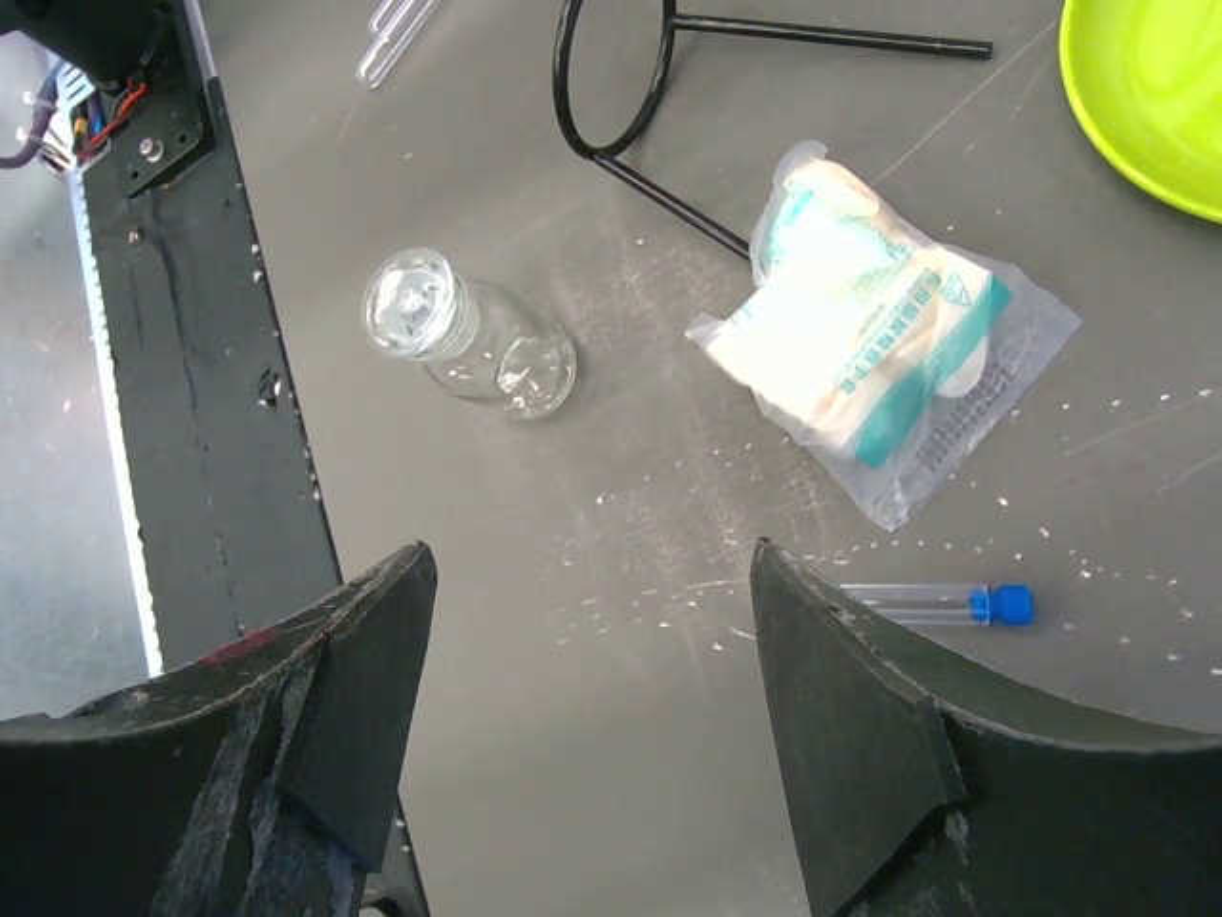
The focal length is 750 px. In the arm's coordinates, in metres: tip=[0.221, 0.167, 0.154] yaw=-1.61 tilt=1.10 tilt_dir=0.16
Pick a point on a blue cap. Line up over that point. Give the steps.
Blue cap: pixel (1007, 606)
Going straight down, the gripper lands at: (732, 587)
Offset right in the image ≈ 0.091 m
Offset up in the image ≈ -0.007 m
Image right, in the arm's axes = (cos(yaw), sin(yaw)) = (cos(-1.61), sin(-1.61)) = (-0.039, -0.999)
Image up, in the arm's axes = (-sin(yaw), cos(yaw)) = (0.999, -0.039)
Move = offset right × image right + offset up × image up = 0.091 × (-0.039, -0.999) + (-0.007) × (0.999, -0.039) = (-0.011, -0.091) m
Target = tip + move = (0.221, 0.167) + (-0.011, -0.091) = (0.210, 0.076) m
Length of the move = √((-0.011)² + (-0.091)²) = 0.092 m
Lined up already (within 0.02 m)? 0.092 ≥ 0.02, so no
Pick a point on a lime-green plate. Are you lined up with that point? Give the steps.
Lime-green plate: pixel (1138, 58)
Going straight down, the gripper lands at: (732, 587)
Offset right in the image ≈ 0.147 m
Offset up in the image ≈ 0.177 m
Image right, in the arm's axes = (cos(yaw), sin(yaw)) = (cos(-1.61), sin(-1.61)) = (-0.039, -0.999)
Image up, in the arm's axes = (-sin(yaw), cos(yaw)) = (0.999, -0.039)
Move = offset right × image right + offset up × image up = 0.147 × (-0.039, -0.999) + 0.177 × (0.999, -0.039) = (0.171, -0.154) m
Target = tip + move = (0.221, 0.167) + (0.171, -0.154) = (0.392, 0.013) m
Length of the move = √(0.171² + (-0.154)²) = 0.230 m
Lined up (within 0.02 m)? 0.230 ≥ 0.02, so no
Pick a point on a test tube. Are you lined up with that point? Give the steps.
Test tube: pixel (909, 602)
Going straight down, the gripper lands at: (732, 587)
Offset right in the image ≈ 0.062 m
Offset up in the image ≈ -0.006 m
Image right, in the arm's axes = (cos(yaw), sin(yaw)) = (cos(-1.61), sin(-1.61)) = (-0.039, -0.999)
Image up, in the arm's axes = (-sin(yaw), cos(yaw)) = (0.999, -0.039)
Move = offset right × image right + offset up × image up = 0.062 × (-0.039, -0.999) + (-0.006) × (0.999, -0.039) = (-0.008, -0.062) m
Target = tip + move = (0.221, 0.167) + (-0.008, -0.062) = (0.213, 0.105) m
Length of the move = √((-0.008)² + (-0.062)²) = 0.063 m
Lined up (within 0.02 m)? 0.063 ≥ 0.02, so no
